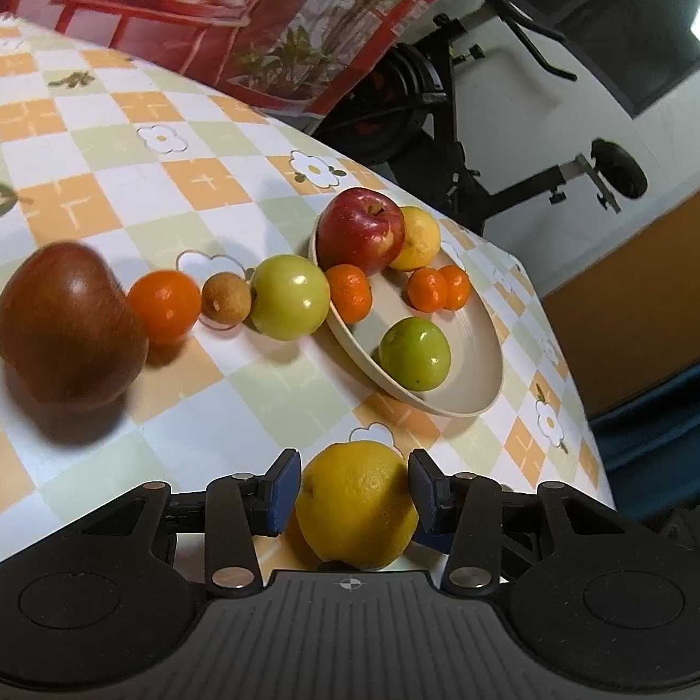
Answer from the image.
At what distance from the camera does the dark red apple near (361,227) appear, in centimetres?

24.4cm

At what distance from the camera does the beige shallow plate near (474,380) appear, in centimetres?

32.2cm

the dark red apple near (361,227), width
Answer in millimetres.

58mm

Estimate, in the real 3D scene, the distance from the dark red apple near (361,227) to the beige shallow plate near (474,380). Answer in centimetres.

15.8cm

